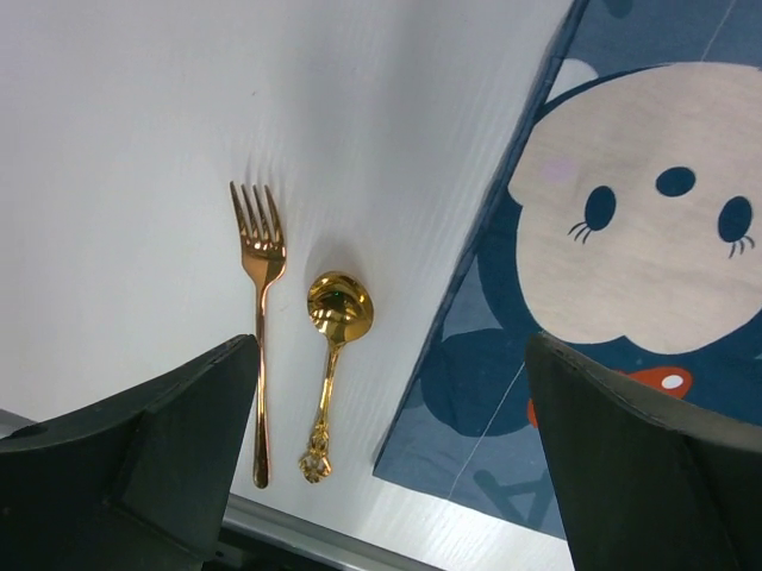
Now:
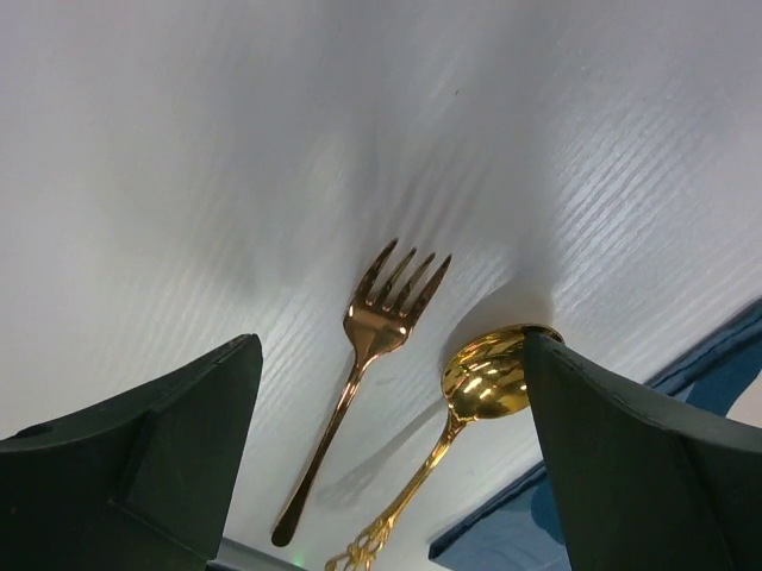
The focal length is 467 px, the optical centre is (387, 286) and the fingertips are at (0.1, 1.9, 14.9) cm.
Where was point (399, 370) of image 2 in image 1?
[289, 294]
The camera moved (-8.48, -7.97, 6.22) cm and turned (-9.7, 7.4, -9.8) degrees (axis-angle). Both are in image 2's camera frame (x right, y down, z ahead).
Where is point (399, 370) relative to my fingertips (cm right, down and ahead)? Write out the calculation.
In image 1: (289, 294)
Lens distortion: small
Without the rotation = (289, 294) rotated by (9.7, -7.4, 9.8) degrees = (229, 190)
Parallax in y = 190 − 370 = -180 px
Pixels from centre = 190 − 286 = -96 px
Depth = (focal length × move down − pixels from centre × move ahead) ÷ parallax = (467 × (-7.97) − (-96) × 6.22) ÷ (-180) = (-3721.99 − (-597.12)) ÷ (-180) = -3124.87 ÷ (-180) = 17.4 cm
Right of the camera = (x − centre x) × depth ÷ focal length = (399 − 387) × 17.4 ÷ 467 = 0.4 cm
Down from the camera = (y − centre y) × depth ÷ focal length = (370 − 286) × 17.4 ÷ 467 = 3.1 cm
Offset = (right, down, depth) − fingertips = (0.4, 3.1, 17.4) − (0.1, 1.9, 14.9) = (0.3, 1.2, 2.5) cm
Between the fingers? no
